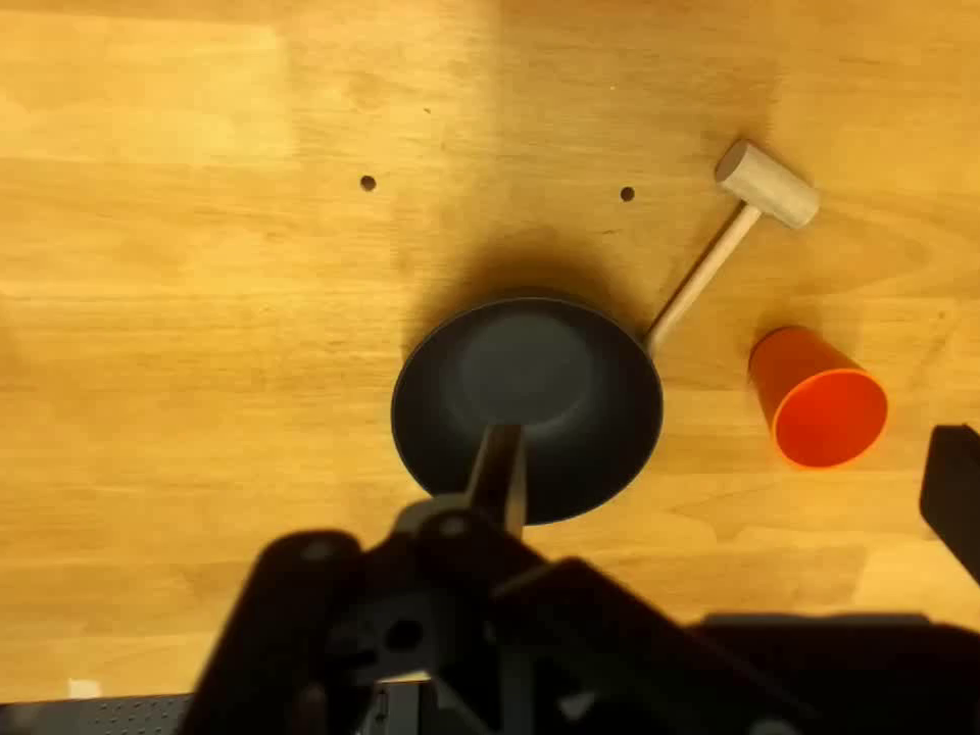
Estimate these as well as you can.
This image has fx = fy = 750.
The breadth of the cup is about 0.102 metres.
The range from the camera to the cup is 0.548 metres.
